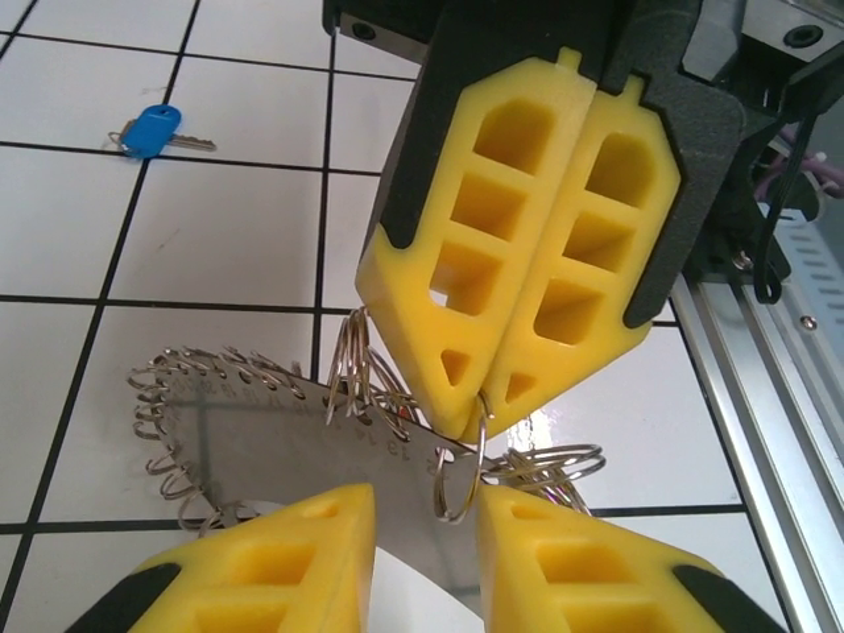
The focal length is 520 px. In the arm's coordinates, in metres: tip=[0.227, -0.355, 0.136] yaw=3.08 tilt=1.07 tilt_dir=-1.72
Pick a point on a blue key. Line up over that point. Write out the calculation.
Blue key: pixel (150, 132)
Spot straight below the gripper: (373, 596)
Offset right in the image ≈ -0.141 m
Offset up in the image ≈ 0.232 m
Image right, in the arm's axes = (cos(yaw), sin(yaw)) = (cos(3.08), sin(3.08)) = (-0.998, 0.062)
Image up, in the arm's axes = (-sin(yaw), cos(yaw)) = (-0.062, -0.998)
Move = offset right × image right + offset up × image up = -0.141 × (-0.998, 0.062) + 0.232 × (-0.062, -0.998) = (0.126, -0.240) m
New position = tip + move = (0.227, -0.355) + (0.126, -0.240) = (0.353, -0.595) m
Length of the move = √(0.126² + (-0.240)²) = 0.271 m
Lined up before moving (within 0.02 m)? 0.271 ≥ 0.02, so no
